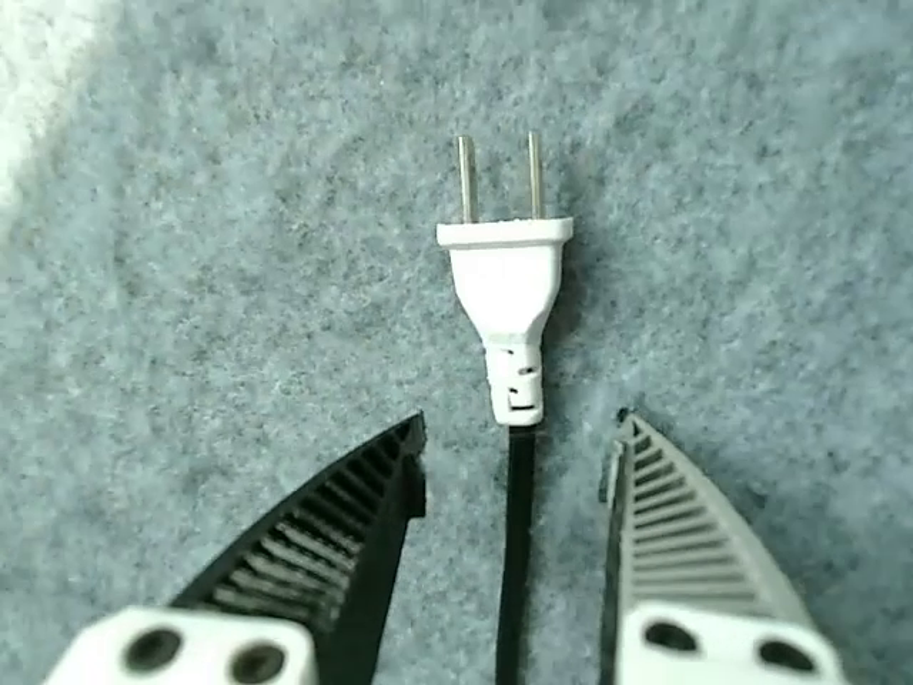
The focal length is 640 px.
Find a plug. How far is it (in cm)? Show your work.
Pixel: (505, 263)
Edges: (452, 268), (557, 285)
Size in the image = √((557 - 452)² + (285 - 268)²) = 106 px
Physical size ≈ 1.9 cm
Depth = focal length × physical size / size in the image = 640 × 1.9 / 106 = 11.5 cm
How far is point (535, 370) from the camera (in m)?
0.122
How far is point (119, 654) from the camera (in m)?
0.070
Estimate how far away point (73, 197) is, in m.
0.144
